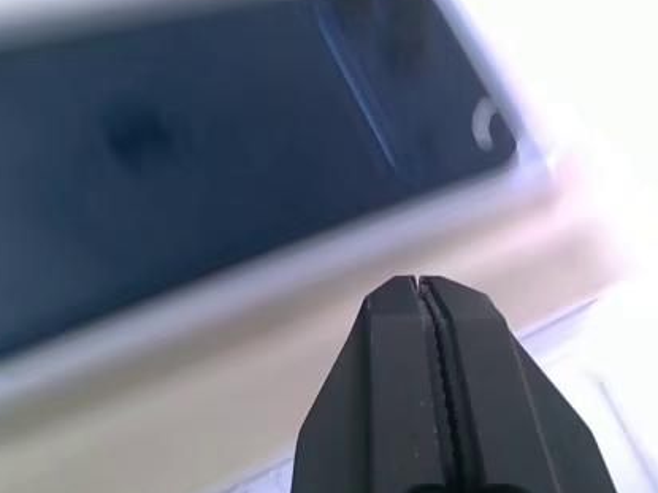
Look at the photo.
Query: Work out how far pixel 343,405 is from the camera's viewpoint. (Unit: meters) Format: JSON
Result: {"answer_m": 0.068}
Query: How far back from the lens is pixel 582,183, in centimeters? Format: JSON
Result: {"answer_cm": 19.2}
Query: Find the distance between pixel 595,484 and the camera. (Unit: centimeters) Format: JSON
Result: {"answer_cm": 6.0}
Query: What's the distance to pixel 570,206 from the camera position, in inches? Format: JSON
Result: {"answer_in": 7.4}
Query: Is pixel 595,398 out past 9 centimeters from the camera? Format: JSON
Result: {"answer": true}
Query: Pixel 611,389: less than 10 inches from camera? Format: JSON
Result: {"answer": true}
